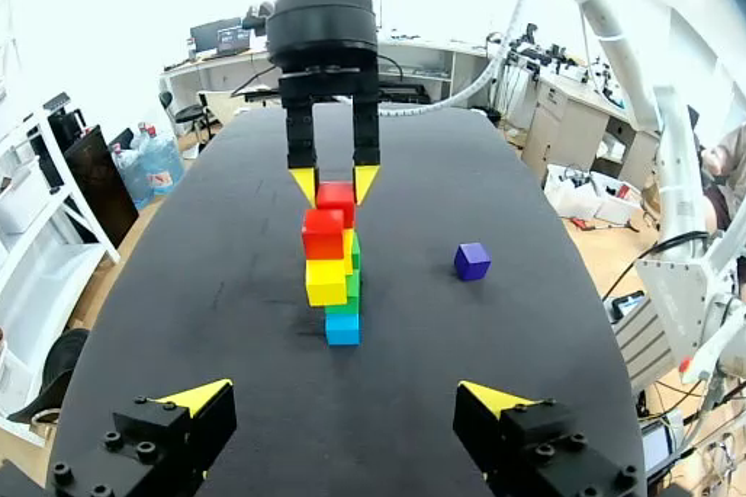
**Question:** Trimming a strip off just one side edge, which side, right or left, would you crop to cut out the yellow cube near [324, 281] but keep the purple cube near [472, 260]?
**Answer:** left

**Question:** If the two objects switched spots, which would shift left in the camera's view, the yellow cube near [324, 281] or the purple cube near [472, 260]?
**Answer:** the purple cube

